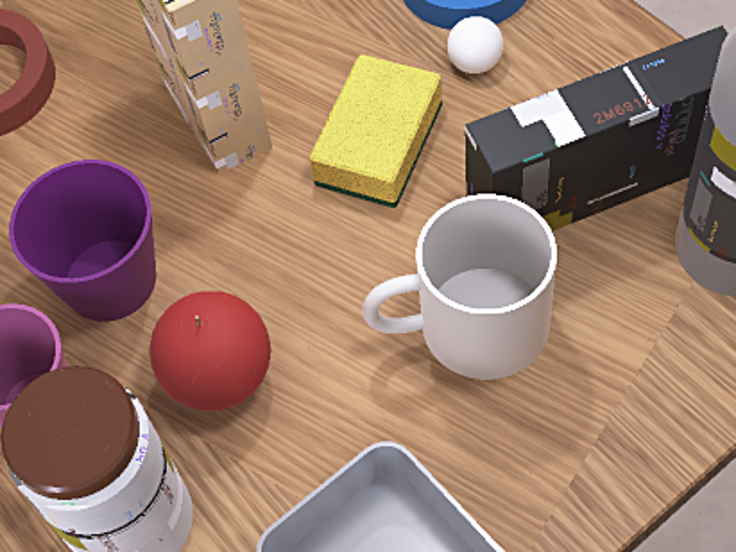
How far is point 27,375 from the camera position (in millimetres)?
853

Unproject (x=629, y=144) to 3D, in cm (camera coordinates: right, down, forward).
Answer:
(16.3, -8.2, 82.8)

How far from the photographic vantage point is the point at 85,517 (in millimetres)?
682

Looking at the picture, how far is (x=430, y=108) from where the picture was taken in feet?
2.989

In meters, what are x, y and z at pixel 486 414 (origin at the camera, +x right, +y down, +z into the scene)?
(0.074, 0.087, 0.820)

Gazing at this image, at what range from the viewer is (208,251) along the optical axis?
0.896 metres

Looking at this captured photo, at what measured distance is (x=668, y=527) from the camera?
1.618 metres

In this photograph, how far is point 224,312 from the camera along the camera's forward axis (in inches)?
31.25

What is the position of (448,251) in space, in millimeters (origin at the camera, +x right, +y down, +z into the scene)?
(51, -15, 836)

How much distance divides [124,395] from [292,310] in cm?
20.6

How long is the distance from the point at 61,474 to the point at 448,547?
24.1cm

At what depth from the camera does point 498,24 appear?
3.199 ft

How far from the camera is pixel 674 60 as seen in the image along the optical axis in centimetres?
82.4

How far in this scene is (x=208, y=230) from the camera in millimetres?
904
